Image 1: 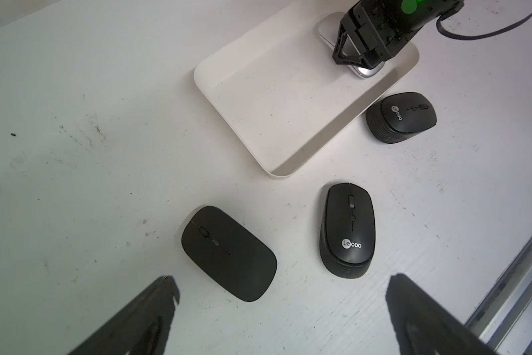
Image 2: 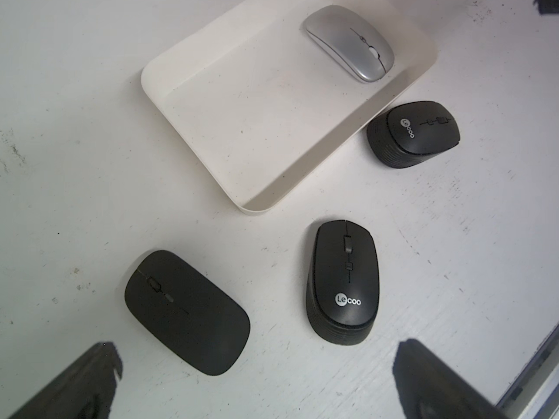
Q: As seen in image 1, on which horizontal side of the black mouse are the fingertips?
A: Left
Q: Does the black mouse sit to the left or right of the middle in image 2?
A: Left
